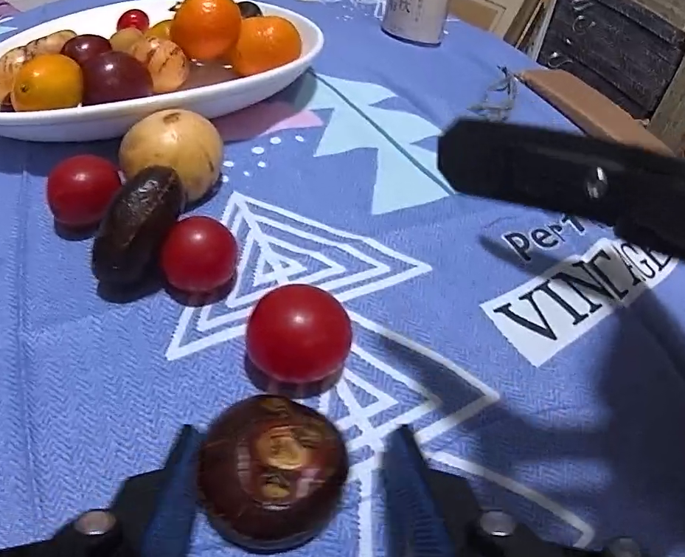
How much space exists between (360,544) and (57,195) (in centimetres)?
16.6

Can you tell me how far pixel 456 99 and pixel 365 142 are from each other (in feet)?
0.390

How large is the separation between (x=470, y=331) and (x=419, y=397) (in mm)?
39

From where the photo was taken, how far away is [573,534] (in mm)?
113

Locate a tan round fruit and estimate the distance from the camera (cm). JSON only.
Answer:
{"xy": [171, 153], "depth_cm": 16.9}

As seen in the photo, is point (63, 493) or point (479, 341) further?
point (479, 341)

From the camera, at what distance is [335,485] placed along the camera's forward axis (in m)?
0.102

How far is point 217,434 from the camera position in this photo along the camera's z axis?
0.346 feet

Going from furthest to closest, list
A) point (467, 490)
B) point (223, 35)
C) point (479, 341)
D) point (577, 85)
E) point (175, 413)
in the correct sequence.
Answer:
1. point (577, 85)
2. point (223, 35)
3. point (479, 341)
4. point (175, 413)
5. point (467, 490)

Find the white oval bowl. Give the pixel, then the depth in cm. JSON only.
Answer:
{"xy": [22, 123], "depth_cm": 16.8}

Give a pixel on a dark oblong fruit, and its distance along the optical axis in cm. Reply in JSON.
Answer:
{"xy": [138, 223], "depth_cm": 13.5}

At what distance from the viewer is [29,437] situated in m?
0.106

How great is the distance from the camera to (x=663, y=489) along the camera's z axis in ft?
0.417

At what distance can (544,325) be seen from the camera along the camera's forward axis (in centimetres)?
17.5

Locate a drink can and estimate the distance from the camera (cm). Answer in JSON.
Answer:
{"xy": [418, 1], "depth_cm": 39.0}

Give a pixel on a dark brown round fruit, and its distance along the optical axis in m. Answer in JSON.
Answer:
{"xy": [273, 474], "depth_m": 0.098}

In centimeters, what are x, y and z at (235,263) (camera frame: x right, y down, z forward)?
(-3.8, -0.6, 15.9)

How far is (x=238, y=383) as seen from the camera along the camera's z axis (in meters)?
0.136

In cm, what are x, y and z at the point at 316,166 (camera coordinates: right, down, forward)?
(-1.2, -5.7, 22.6)

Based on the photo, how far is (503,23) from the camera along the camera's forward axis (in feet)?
3.602

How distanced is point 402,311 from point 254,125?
14.5 cm
